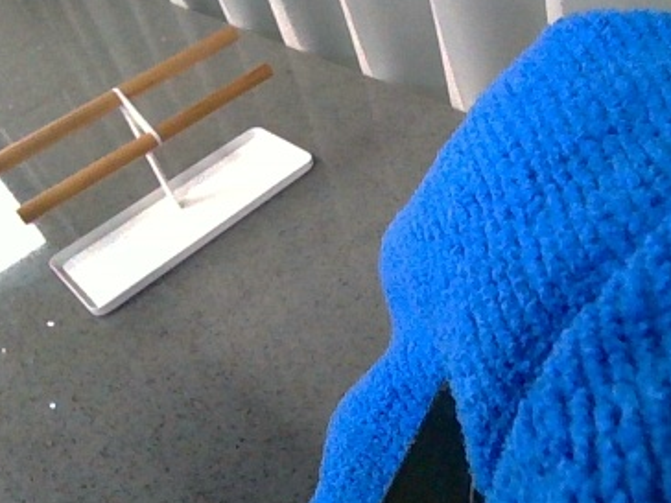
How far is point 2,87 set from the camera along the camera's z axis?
1103 mm

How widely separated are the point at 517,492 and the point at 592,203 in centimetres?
2.7

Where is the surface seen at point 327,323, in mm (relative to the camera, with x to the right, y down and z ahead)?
(-5, 55, 577)

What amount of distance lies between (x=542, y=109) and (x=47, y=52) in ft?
4.01

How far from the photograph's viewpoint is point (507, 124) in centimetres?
7.8

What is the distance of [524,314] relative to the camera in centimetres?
6.7

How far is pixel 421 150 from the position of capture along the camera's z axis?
711mm

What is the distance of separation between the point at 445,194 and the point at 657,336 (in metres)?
0.03

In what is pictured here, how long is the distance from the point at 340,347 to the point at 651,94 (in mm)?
494

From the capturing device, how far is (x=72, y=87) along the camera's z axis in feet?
3.41

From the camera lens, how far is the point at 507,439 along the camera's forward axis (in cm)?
6.4

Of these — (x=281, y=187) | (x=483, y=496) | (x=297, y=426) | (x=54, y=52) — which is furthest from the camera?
(x=54, y=52)

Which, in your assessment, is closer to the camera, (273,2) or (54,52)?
(273,2)

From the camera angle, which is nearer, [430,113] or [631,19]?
[631,19]

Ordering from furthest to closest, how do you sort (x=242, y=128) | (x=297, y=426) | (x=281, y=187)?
1. (x=242, y=128)
2. (x=281, y=187)
3. (x=297, y=426)

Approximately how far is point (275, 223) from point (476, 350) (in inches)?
24.58

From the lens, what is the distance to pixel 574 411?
0.06 m

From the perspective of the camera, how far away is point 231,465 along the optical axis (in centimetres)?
50.6

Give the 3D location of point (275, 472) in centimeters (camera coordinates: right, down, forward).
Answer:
(-3.7, 14.3, 49.1)

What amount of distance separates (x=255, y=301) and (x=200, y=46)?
0.25 metres

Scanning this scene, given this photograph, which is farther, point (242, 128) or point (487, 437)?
point (242, 128)

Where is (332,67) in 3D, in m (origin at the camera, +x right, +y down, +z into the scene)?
(-0.003, -0.224, 0.886)

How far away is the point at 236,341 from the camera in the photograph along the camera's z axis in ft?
1.93
